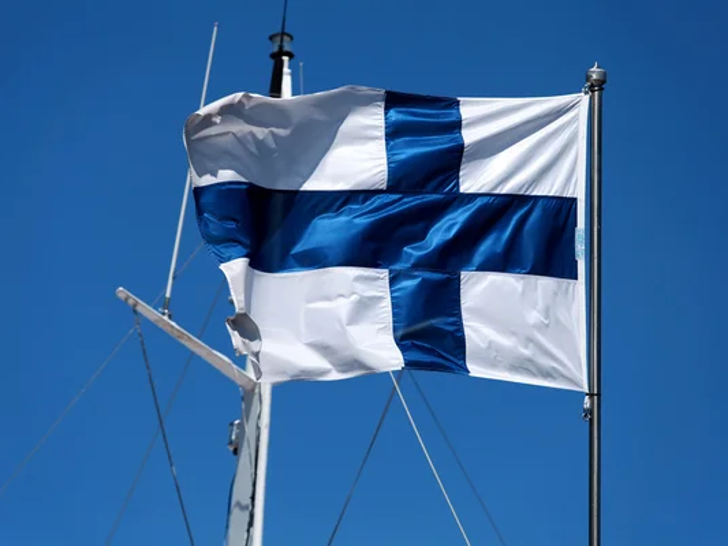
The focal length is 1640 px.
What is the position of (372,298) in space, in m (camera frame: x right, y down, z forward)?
(0.09, 0.28, 18.37)

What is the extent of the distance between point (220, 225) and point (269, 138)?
47.3 inches

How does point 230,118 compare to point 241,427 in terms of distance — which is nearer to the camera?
point 230,118

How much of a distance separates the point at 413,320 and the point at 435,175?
1763 mm

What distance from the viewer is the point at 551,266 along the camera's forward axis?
58.3ft

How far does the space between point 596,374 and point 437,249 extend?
3427 mm

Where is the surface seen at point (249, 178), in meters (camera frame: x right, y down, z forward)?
(-1.34, -1.11, 19.19)

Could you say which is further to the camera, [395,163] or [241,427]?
[241,427]

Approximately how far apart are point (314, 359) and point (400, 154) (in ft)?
8.83

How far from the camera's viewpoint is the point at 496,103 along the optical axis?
18578mm

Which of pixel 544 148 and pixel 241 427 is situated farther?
pixel 241 427

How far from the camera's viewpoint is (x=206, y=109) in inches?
741

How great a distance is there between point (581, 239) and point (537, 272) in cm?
59

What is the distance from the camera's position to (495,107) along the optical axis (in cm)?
1856

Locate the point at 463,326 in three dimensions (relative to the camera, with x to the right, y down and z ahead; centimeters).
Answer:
(108, 59, 1781)

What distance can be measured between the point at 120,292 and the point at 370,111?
3.68 meters

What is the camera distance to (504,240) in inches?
715

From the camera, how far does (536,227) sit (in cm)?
1800

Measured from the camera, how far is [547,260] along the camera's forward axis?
17859mm

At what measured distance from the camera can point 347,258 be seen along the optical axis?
737 inches

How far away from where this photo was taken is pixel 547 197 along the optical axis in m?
18.0
